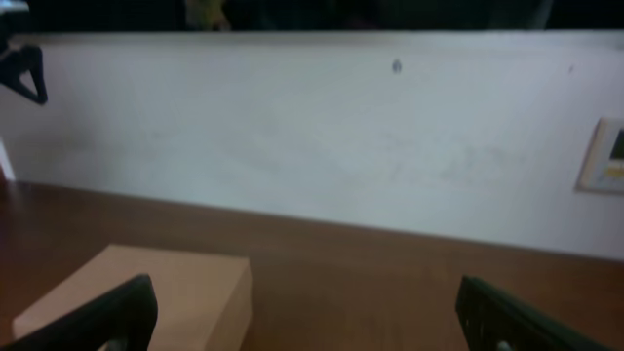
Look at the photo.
[request] 0.3 m forward along the gripper axis — would that still leave it short of the box at (202,282)? Return a boolean.
[reply] false
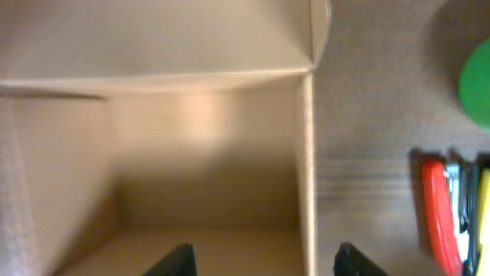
[request] 0.05 m forward along the gripper axis — would that still leave it short of the lid at (65,34)? Return a boolean.
[reply] true
